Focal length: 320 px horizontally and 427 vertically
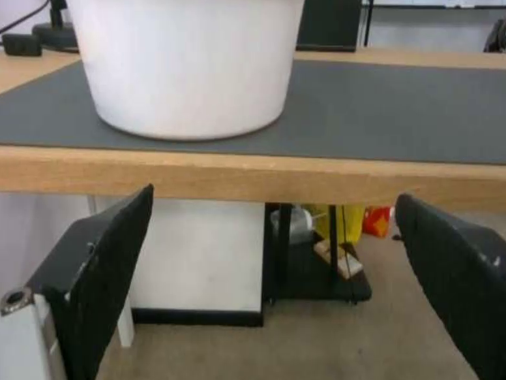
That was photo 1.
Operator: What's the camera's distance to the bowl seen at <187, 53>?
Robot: From the lens, the bowl seen at <187, 53> is about 23.9 cm away.
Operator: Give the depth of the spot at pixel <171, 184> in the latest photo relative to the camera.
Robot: The estimated depth of the spot at pixel <171, 184> in the latest photo from the camera is 25.2 cm.
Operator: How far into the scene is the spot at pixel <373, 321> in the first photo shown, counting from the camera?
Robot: The camera is separated from the spot at pixel <373, 321> in the first photo shown by 125.5 cm.
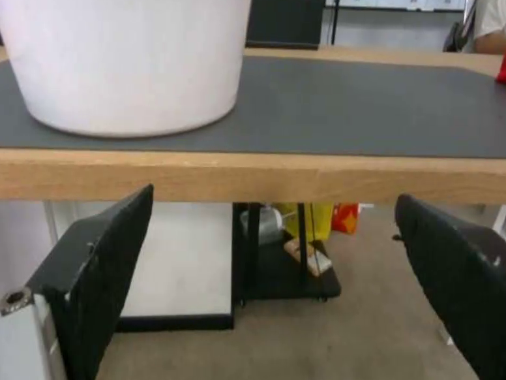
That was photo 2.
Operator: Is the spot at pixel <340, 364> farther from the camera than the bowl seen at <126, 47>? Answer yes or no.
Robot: Yes.
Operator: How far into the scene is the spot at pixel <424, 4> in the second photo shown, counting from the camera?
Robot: The spot at pixel <424, 4> in the second photo shown has a depth from the camera of 293.7 cm.
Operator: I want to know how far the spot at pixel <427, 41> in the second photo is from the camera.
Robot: From the lens, the spot at pixel <427, 41> in the second photo is about 319.9 cm away.
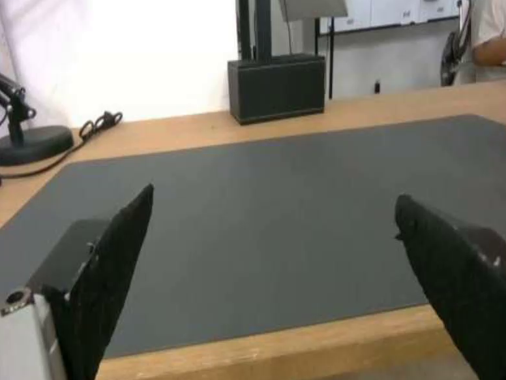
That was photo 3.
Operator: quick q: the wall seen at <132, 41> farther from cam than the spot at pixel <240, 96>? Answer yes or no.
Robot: Yes.
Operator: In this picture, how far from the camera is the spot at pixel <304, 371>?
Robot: Relative to the camera, the spot at pixel <304, 371> sits at a depth of 23.6 cm.
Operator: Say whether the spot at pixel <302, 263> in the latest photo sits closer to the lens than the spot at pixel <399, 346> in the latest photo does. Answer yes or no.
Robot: No.
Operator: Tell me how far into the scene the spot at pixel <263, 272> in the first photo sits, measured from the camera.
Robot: The spot at pixel <263, 272> in the first photo is at a depth of 115.2 cm.
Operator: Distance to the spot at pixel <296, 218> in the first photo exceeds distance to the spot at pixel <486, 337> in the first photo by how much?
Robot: Along the depth axis, the spot at pixel <296, 218> in the first photo lies beyond the spot at pixel <486, 337> in the first photo by 140.2 cm.
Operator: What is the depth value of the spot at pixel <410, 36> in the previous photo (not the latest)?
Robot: The z-distance from the camera to the spot at pixel <410, 36> in the previous photo (not the latest) is 316.7 cm.
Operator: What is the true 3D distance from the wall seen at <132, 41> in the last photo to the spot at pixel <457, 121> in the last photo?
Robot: Measured point to point, the wall seen at <132, 41> in the last photo and the spot at pixel <457, 121> in the last photo are 73.8 cm apart.
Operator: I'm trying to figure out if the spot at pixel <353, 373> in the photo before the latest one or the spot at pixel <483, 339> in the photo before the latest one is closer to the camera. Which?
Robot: When the spot at pixel <353, 373> in the photo before the latest one and the spot at pixel <483, 339> in the photo before the latest one are compared by distance to the camera, the closer is the spot at pixel <483, 339> in the photo before the latest one.
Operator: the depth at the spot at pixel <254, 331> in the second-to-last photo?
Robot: The spot at pixel <254, 331> in the second-to-last photo lies at roughly 118.7 cm from the camera.
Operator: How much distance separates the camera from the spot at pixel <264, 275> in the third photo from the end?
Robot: The spot at pixel <264, 275> in the third photo from the end sits 115.8 cm from the camera.
